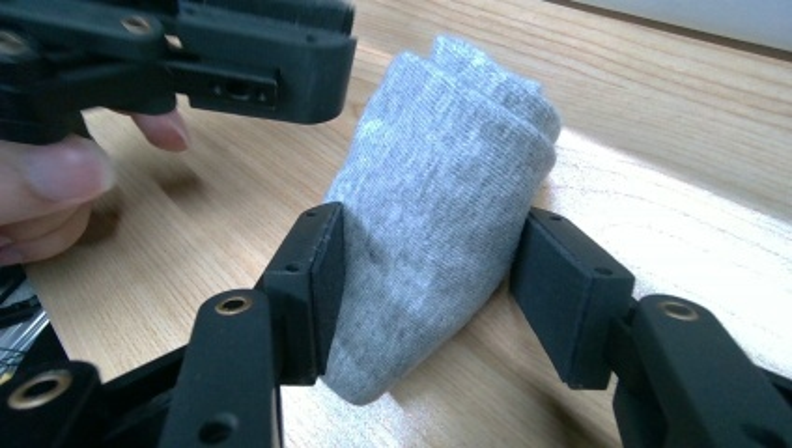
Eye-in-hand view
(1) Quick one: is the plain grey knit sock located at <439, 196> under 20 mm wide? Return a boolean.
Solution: False
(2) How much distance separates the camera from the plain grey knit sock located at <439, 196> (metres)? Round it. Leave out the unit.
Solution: 0.08
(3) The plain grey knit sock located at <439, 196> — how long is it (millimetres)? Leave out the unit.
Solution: 75
